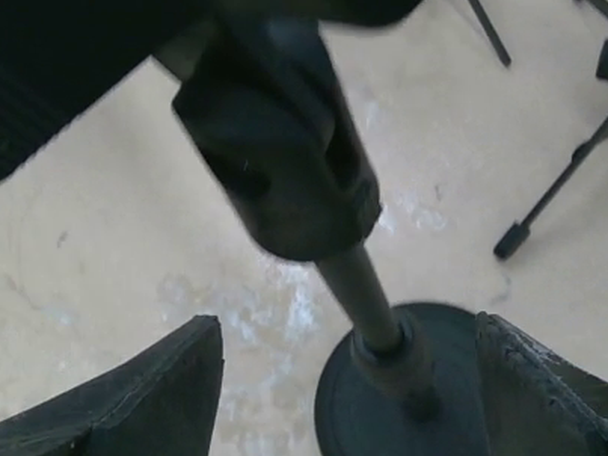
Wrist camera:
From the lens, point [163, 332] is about 38.2 centimetres away.
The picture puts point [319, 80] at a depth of 8.2 centimetres.
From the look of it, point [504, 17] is 41.2 centimetres from the camera.
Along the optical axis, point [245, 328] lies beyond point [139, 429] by 27.6 centimetres.
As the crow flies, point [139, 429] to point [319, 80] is 5.5 centimetres.
